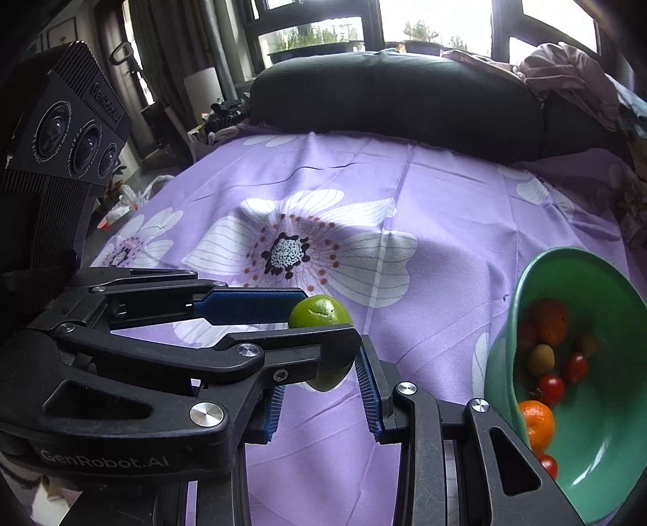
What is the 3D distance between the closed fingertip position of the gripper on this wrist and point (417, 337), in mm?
75

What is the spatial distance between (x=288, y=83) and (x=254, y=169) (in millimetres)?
316

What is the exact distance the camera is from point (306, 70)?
1.505 feet

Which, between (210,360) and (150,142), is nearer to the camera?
(210,360)

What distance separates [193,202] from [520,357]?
47.5 cm

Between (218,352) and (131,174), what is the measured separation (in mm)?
2586

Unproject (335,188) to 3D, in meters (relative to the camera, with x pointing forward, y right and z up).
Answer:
(0.312, 0.018, 0.116)

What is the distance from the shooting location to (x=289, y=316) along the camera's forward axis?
126 mm

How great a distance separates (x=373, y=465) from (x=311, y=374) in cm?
9.9

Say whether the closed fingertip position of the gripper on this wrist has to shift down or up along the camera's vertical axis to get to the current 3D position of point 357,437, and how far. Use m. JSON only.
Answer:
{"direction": "down", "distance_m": 0.066}

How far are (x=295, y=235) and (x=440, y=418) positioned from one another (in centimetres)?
21.0

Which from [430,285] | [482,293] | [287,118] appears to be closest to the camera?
[482,293]

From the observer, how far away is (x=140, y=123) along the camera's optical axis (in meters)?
1.517

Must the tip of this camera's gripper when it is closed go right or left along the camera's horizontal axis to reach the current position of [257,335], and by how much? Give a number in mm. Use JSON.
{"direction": "left", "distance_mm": 21}

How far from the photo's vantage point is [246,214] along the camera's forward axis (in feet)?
0.892

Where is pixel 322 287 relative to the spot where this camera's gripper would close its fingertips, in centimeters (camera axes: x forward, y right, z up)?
(9.3, -0.1, 2.8)

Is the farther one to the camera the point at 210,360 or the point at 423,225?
the point at 423,225

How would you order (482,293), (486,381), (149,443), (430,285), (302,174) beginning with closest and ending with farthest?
(149,443) → (486,381) → (482,293) → (430,285) → (302,174)

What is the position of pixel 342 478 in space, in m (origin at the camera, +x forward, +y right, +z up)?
(0.116, 0.012, -0.122)

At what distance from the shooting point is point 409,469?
45 millimetres

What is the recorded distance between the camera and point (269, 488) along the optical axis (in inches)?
4.48

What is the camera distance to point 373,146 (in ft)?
1.348

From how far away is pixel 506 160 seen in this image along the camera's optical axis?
363 mm

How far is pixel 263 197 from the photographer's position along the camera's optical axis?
32.8 centimetres

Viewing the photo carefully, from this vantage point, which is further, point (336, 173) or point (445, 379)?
point (336, 173)

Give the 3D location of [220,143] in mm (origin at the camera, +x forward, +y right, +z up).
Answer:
(599, -292, 386)

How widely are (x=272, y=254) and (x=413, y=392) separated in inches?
7.64
